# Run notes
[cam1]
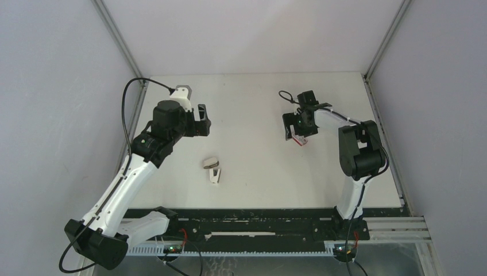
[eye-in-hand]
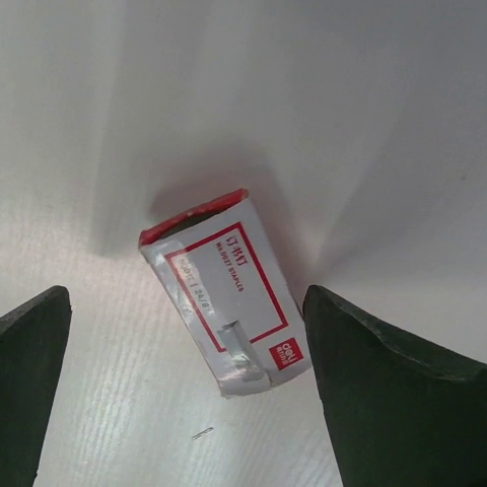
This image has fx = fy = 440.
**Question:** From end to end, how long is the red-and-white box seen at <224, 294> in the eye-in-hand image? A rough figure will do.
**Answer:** 3 in.

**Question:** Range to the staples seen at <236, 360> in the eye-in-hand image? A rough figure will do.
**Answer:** 6 in.

